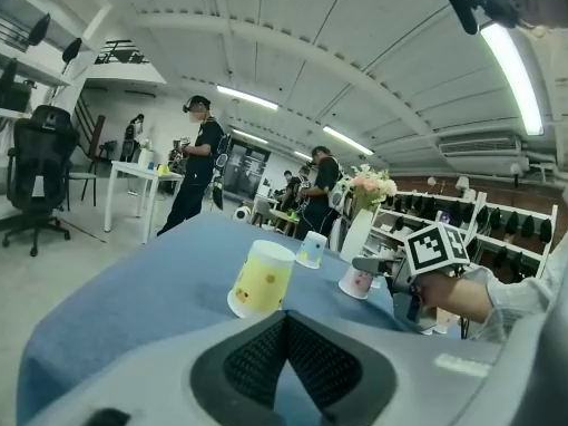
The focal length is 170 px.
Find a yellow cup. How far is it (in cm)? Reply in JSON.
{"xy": [262, 277], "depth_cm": 17.7}
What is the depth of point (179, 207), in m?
1.585
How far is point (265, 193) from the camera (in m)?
4.168
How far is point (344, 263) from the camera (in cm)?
59.7
